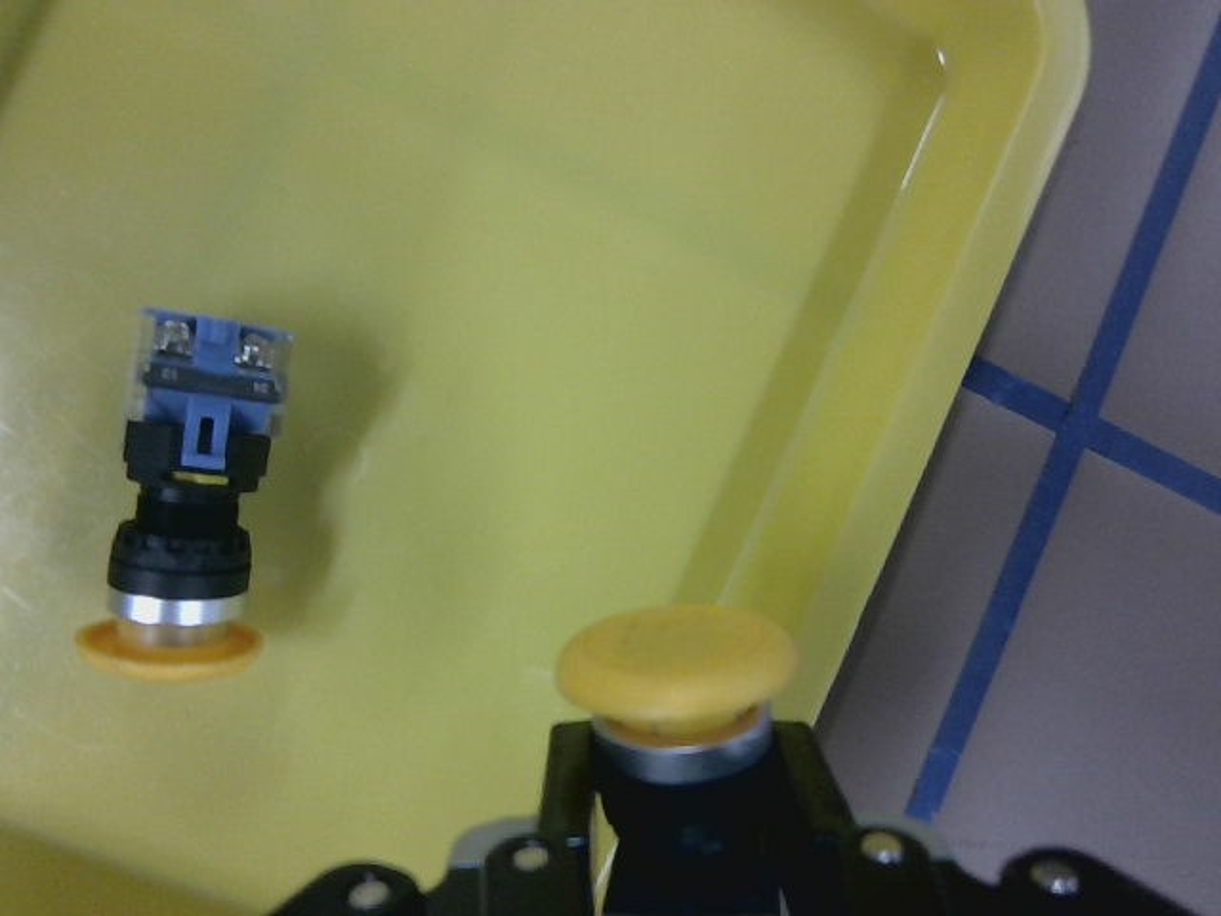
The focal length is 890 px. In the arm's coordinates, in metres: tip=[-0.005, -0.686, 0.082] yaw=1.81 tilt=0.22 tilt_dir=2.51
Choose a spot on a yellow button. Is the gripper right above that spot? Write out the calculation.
Yellow button: pixel (672, 672)
Spot straight below the gripper: (679, 777)
Offset right in the image ≈ -0.004 m
Offset up in the image ≈ 0.022 m
Image right, in the arm's axes = (cos(yaw), sin(yaw)) = (cos(1.81), sin(1.81)) = (-0.237, 0.972)
Image up, in the arm's axes = (-sin(yaw), cos(yaw)) = (-0.972, -0.237)
Move = offset right · image right + offset up · image up = -0.004 · (-0.237, 0.972) + 0.022 · (-0.972, -0.237) = (-0.020, -0.009) m
Target = tip + move = (-0.005, -0.686) + (-0.020, -0.009) = (-0.025, -0.695) m
Length of the move = √((-0.020)² + (-0.009)²) = 0.022 m
Lined up (within 0.02 m)? 0.022 ≥ 0.02, so no
